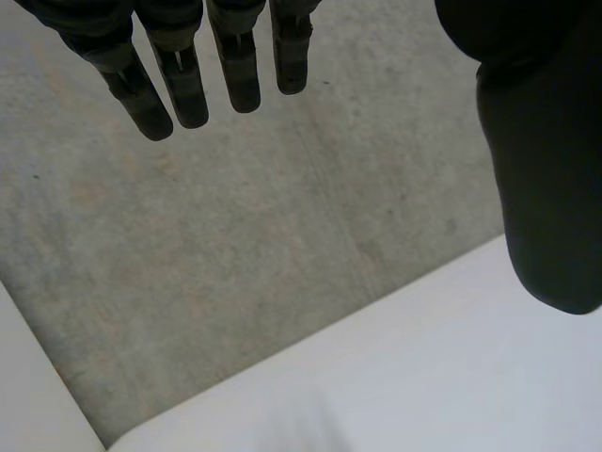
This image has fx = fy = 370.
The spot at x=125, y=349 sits 0.653 m from the camera.
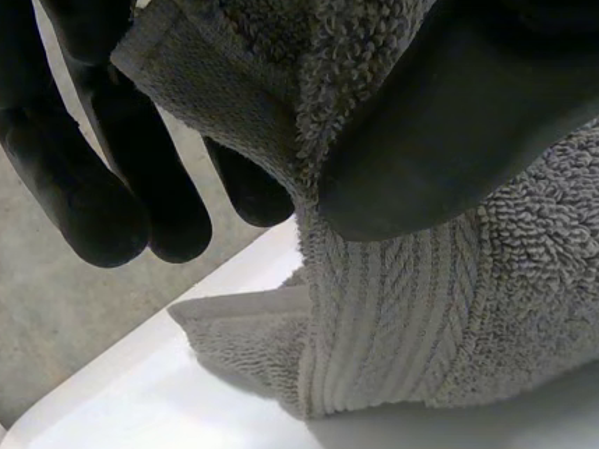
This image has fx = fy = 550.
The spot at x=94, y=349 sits 0.647 m from the camera.
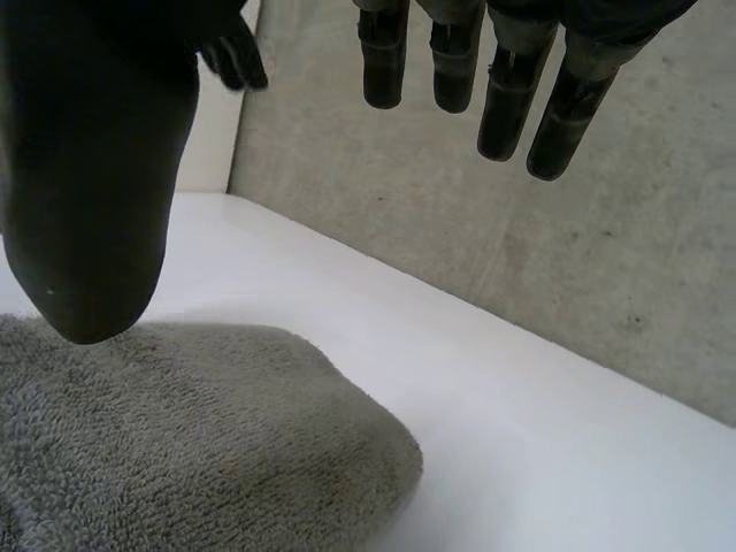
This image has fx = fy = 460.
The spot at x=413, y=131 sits 0.713 m from the camera.
